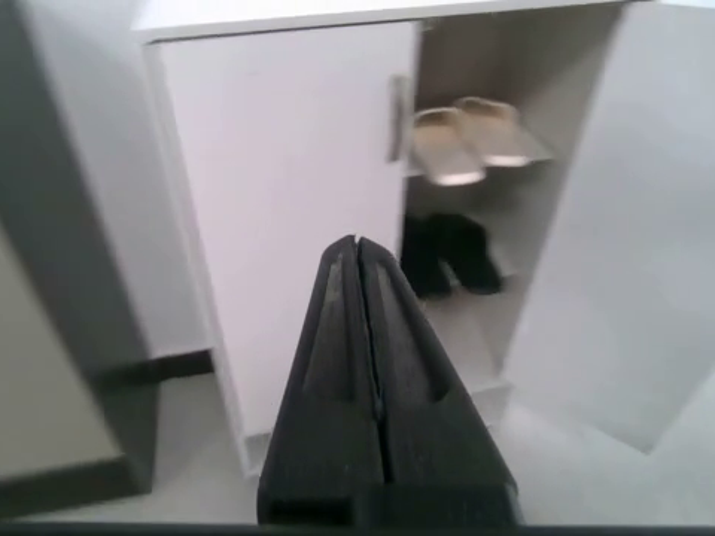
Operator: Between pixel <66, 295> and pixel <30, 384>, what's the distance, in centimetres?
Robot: ~12.3 cm
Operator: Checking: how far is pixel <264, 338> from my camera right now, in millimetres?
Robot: ~616 mm
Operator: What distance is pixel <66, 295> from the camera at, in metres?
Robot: ~0.559 m
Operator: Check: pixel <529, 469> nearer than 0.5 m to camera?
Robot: No
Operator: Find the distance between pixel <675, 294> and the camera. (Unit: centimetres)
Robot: ~59.2 cm
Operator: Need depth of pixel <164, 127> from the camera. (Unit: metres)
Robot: ~0.418 m
